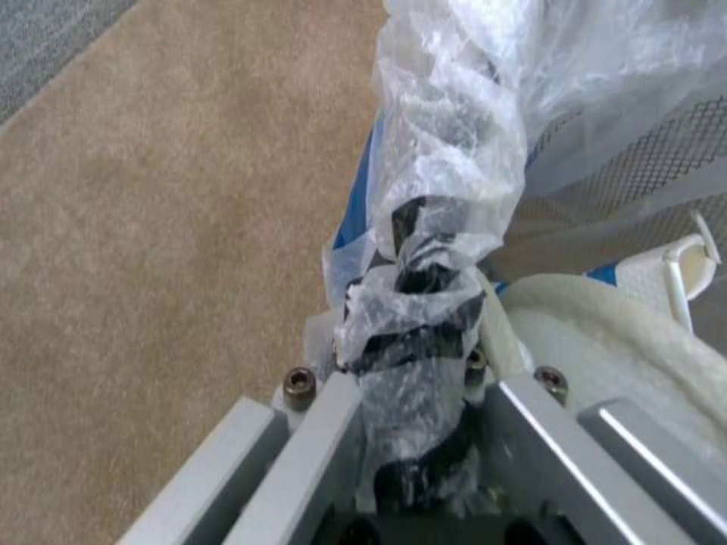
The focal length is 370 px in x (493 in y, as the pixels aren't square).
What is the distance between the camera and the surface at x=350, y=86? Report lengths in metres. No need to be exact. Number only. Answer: 0.59
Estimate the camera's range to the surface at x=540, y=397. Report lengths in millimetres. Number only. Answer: 87
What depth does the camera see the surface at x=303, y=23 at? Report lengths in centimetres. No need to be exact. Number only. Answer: 63
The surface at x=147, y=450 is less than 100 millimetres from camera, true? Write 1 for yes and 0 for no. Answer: 0
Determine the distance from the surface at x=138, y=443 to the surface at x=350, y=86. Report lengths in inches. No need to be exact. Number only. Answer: 18
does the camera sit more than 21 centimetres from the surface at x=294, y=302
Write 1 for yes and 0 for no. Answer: 1
